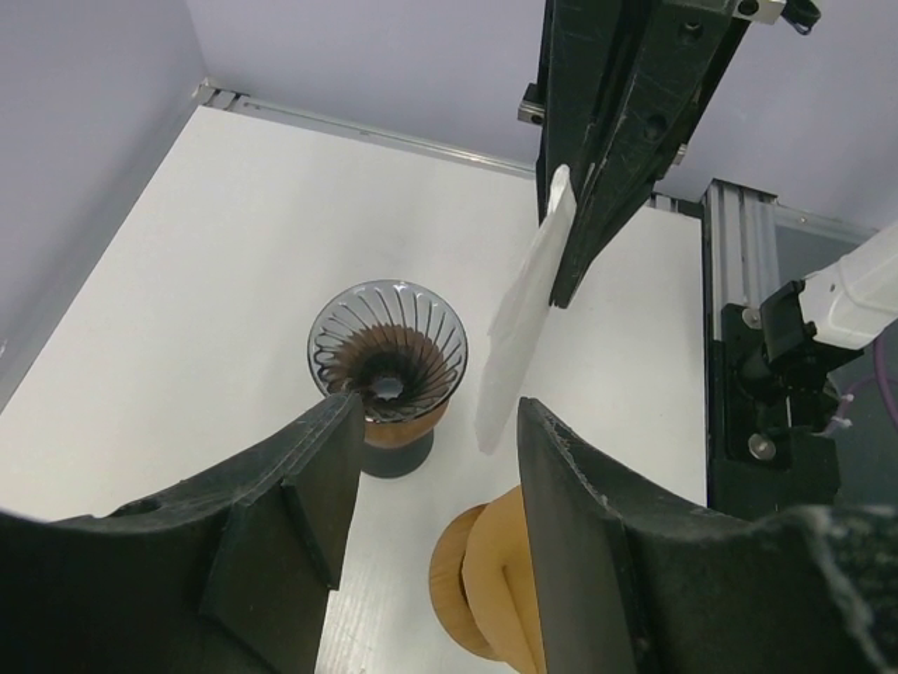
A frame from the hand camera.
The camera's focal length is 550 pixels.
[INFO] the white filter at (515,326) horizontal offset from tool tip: Right: 1.0 inches.
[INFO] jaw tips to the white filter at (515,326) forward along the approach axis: 1.8 inches.
